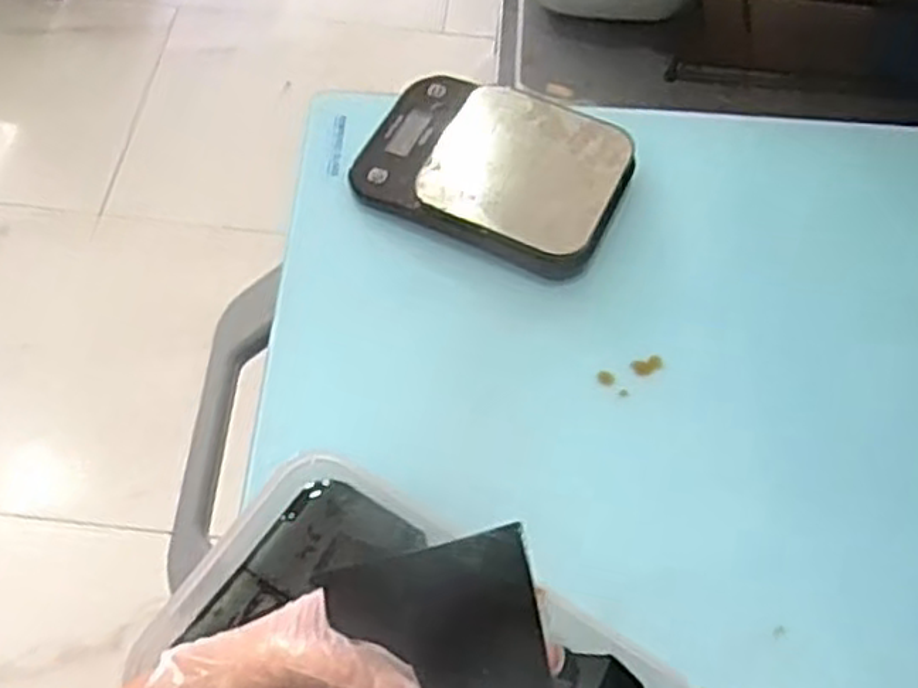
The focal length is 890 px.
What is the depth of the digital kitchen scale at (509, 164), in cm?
67.6
